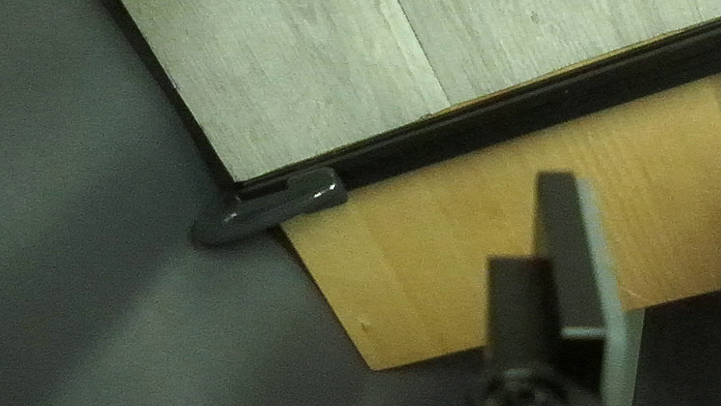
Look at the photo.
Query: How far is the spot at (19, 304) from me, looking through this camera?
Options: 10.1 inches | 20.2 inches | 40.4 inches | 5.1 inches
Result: 20.2 inches
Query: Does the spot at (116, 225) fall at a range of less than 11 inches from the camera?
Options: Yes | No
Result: No
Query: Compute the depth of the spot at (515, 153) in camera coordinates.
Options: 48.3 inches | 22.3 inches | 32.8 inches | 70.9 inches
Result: 22.3 inches
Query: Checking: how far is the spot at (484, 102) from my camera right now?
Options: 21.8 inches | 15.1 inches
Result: 21.8 inches
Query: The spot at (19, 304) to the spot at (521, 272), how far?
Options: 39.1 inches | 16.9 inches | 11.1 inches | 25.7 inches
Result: 16.9 inches
